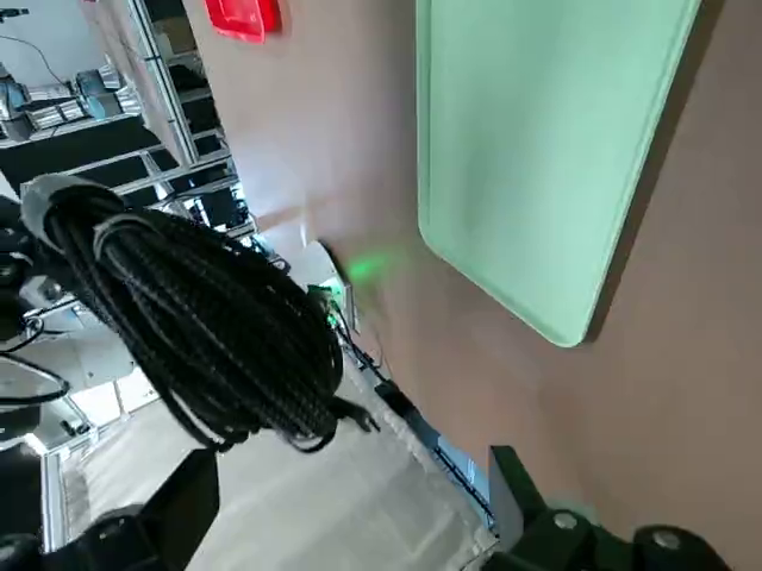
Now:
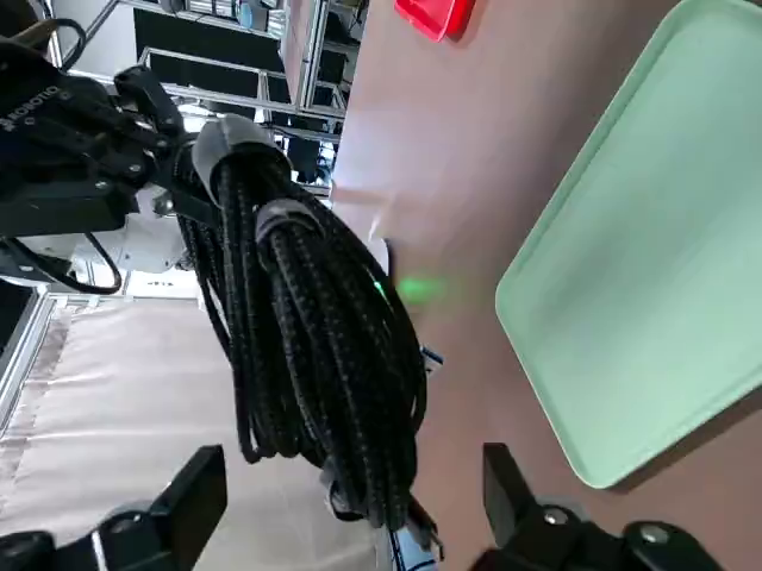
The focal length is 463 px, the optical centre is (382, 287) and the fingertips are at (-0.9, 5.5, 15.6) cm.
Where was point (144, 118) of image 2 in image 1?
[3, 230]
